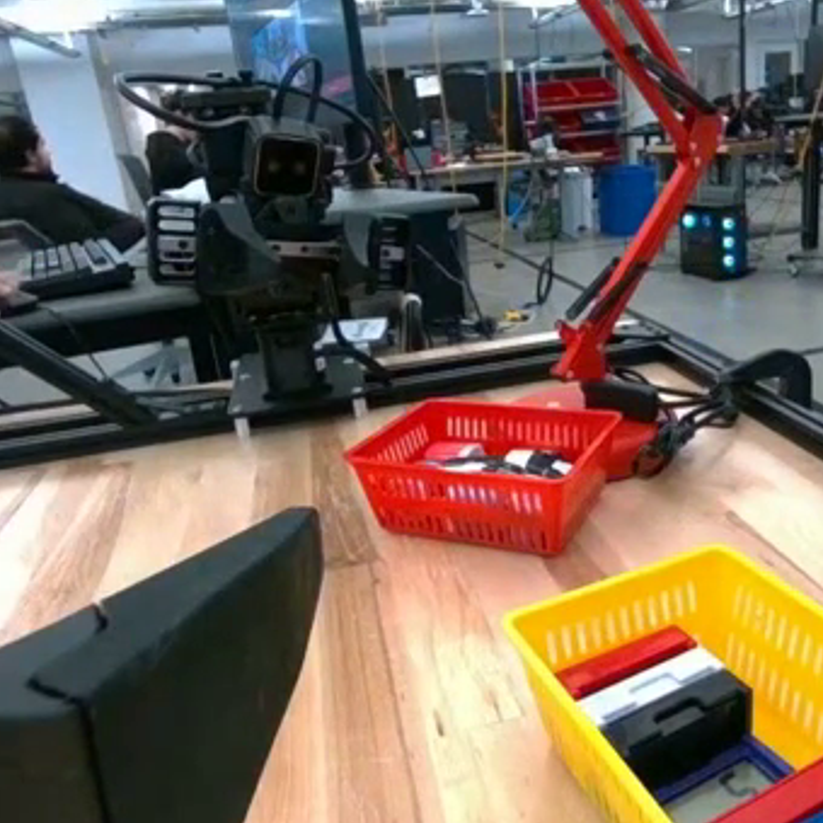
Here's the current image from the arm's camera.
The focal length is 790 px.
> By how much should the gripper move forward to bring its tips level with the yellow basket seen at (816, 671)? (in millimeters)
~155 millimeters.
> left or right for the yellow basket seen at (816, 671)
Right.
